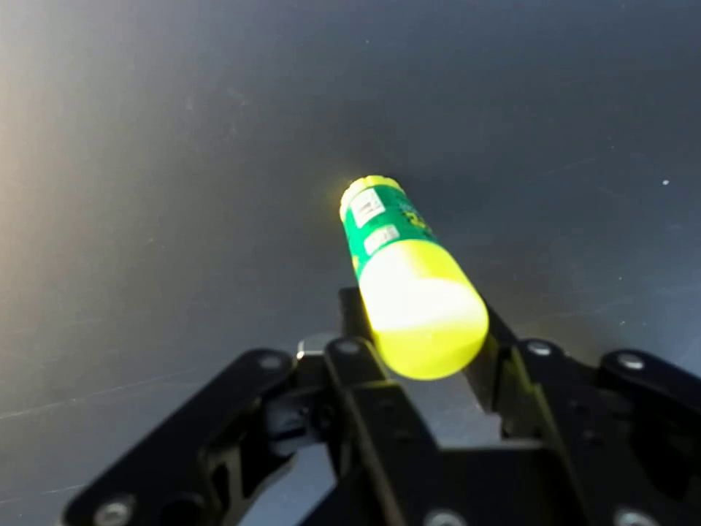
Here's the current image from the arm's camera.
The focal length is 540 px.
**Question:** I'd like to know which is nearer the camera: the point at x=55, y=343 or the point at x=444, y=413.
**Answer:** The point at x=55, y=343.

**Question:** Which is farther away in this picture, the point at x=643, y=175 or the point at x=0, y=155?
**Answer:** The point at x=643, y=175.

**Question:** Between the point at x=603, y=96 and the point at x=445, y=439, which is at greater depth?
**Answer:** The point at x=445, y=439.

